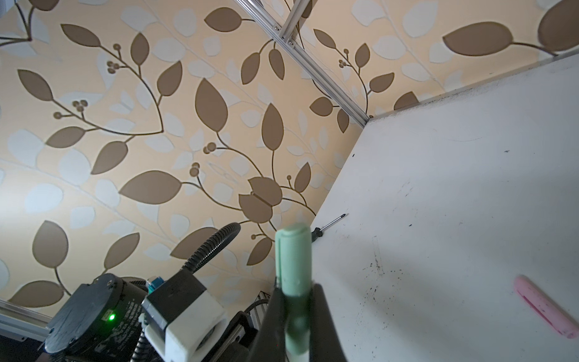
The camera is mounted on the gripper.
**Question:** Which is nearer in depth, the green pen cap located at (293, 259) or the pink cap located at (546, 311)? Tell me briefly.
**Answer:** Should be the green pen cap.

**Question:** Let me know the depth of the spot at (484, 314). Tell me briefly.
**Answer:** Somewhere near 25.7 cm.

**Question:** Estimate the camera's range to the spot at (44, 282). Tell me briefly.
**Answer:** The depth is 57.4 cm.

